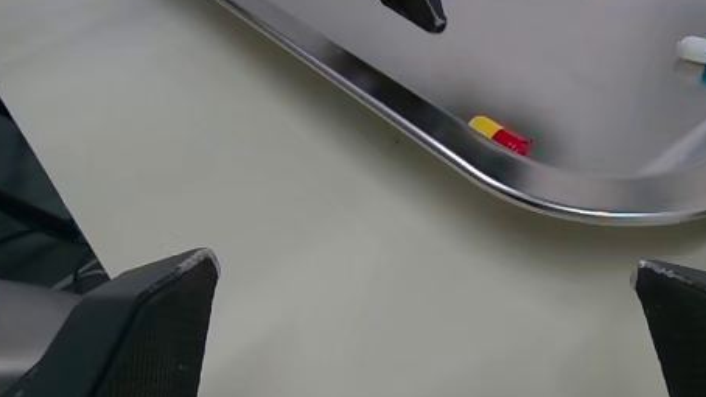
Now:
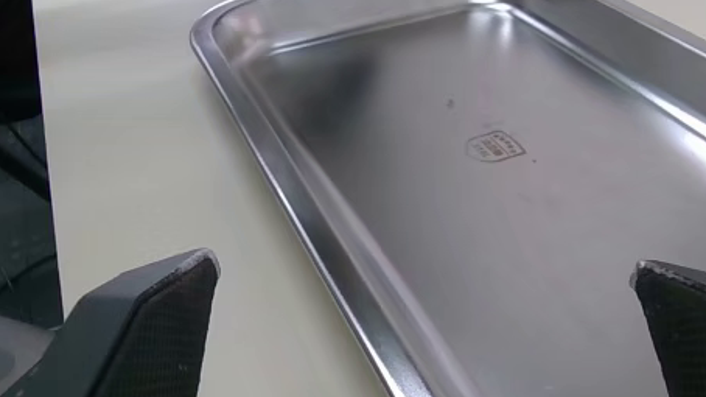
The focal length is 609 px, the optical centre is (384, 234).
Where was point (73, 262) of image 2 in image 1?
[56, 146]
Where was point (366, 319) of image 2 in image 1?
[392, 100]
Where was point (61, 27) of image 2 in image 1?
out of view
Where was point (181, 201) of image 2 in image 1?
[149, 71]
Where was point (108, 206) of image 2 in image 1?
[72, 92]
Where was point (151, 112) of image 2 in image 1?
[83, 3]
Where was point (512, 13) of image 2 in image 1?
out of view
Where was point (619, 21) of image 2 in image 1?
out of view
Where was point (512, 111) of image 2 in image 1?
out of view
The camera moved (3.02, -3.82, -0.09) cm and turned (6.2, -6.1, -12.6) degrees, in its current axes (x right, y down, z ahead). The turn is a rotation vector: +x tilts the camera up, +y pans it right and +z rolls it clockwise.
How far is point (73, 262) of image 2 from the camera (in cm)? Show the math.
Same point in image 1: (56, 146)
Lens distortion: small
Corrected for the turn = (56, 146) rotated by (-6.2, 6.1, 12.6) degrees = (157, 156)
Parallax in y = 156 − 262 = -106 px
Pixels from centre = 156 − 234 = -78 px
Depth = (focal length × move down − pixels from centre × move ahead) ÷ parallax = (609 × (-3.82) − (-78) × (-0.09)) ÷ (-106) = (-2326.38 − 7.02) ÷ (-106) = -2333.4 ÷ (-106) = 22.0 cm
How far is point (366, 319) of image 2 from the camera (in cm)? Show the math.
Same point in image 1: (392, 100)
Lens distortion: small
Corrected for the turn = (392, 100) rotated by (-6.2, 6.1, 12.6) degrees = (478, 178)
Parallax in y = 178 − 319 = -141 px
Pixels from centre = 178 − 234 = -56 px
Depth = (focal length × move down − pixels from centre × move ahead) ÷ parallax = (609 × (-3.82) − (-56) × (-0.09)) ÷ (-141) = (-2326.38 − 5.04) ÷ (-141) = -2331.42 ÷ (-141) = 16.5 cm
